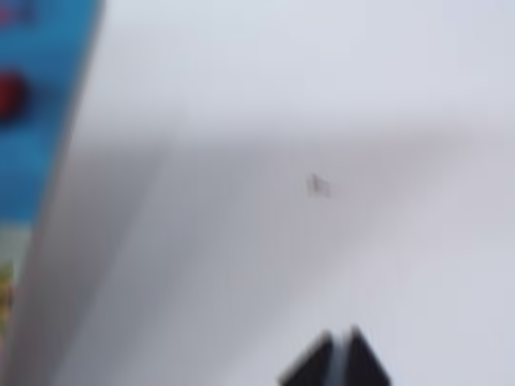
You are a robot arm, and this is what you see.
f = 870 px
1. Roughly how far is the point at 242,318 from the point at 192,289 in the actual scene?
21 millimeters
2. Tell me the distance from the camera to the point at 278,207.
282 millimeters
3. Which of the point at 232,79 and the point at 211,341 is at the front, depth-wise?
The point at 211,341
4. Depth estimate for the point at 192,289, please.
257 millimeters
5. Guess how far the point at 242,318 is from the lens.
243 millimeters
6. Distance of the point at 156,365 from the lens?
234 millimeters
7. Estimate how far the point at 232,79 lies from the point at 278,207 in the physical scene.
90 millimeters
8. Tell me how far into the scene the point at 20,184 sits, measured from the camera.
248 millimeters
